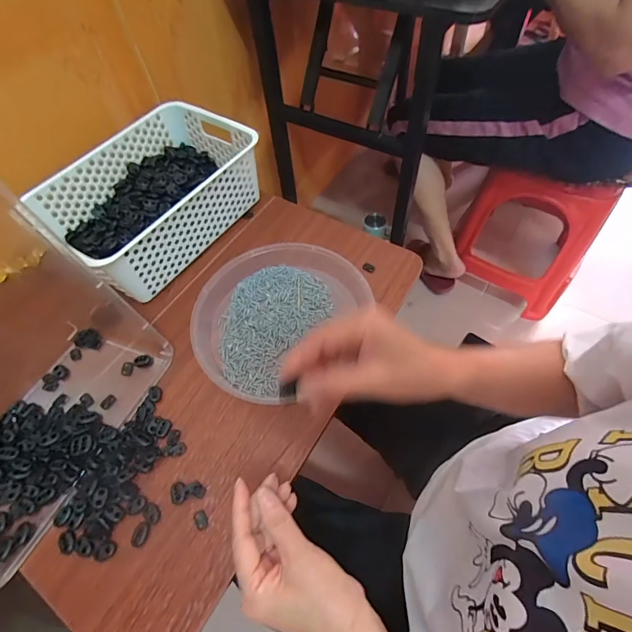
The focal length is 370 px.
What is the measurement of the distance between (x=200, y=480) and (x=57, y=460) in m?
0.164

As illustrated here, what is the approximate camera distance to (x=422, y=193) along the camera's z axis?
94.7 centimetres

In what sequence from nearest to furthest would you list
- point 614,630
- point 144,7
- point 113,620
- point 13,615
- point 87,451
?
point 614,630 → point 113,620 → point 87,451 → point 13,615 → point 144,7

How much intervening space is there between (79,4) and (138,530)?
69.7 cm

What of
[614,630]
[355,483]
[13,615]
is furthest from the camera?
[355,483]

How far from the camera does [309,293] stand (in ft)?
1.709

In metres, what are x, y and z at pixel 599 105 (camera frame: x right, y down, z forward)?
(0.478, -0.355, 0.617)

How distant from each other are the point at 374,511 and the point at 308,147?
1.145 meters

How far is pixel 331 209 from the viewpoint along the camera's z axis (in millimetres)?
1347

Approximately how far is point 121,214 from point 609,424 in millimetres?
643

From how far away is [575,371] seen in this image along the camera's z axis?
337 millimetres

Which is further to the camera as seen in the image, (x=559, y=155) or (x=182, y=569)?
(x=559, y=155)

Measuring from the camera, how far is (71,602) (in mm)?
357

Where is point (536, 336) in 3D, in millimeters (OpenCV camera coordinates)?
(685, 64, 1136)

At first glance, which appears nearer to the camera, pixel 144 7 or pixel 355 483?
pixel 144 7

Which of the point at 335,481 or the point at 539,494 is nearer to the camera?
the point at 539,494

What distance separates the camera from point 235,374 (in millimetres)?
466

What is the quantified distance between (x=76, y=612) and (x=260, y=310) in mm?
369

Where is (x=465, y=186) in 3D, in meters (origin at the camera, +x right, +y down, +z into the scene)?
(0.538, -0.463, 1.314)

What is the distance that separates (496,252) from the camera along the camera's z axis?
128.2 cm

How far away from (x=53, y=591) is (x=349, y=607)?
0.311 m

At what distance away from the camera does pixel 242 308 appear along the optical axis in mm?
517

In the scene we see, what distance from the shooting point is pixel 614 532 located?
198 millimetres
